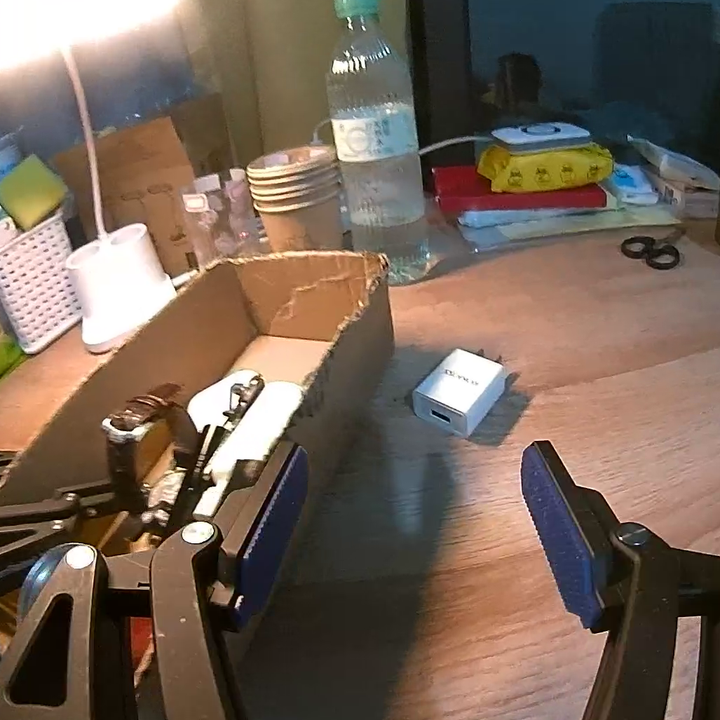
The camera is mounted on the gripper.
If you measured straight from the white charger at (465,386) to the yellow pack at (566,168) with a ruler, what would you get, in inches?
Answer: roughly 11 inches
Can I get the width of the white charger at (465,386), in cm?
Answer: Close to 4 centimeters.
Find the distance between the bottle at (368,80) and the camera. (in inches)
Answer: Its depth is about 10 inches.
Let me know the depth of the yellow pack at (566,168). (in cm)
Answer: Estimated at 40 centimeters.
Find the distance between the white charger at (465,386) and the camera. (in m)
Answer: Looks like 0.22 meters.
